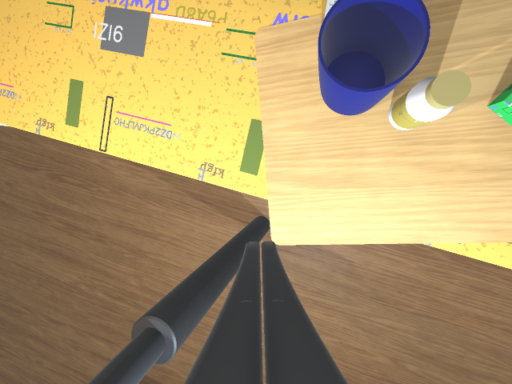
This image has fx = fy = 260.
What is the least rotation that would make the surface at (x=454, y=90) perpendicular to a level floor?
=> 90°
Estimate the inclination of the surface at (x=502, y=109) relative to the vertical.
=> 0°
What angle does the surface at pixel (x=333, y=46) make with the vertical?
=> 1°
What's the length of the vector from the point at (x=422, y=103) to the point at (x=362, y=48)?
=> 5.1 in
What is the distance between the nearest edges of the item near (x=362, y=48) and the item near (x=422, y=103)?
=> 0.6 in
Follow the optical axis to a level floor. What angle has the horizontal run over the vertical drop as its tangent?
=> 15°
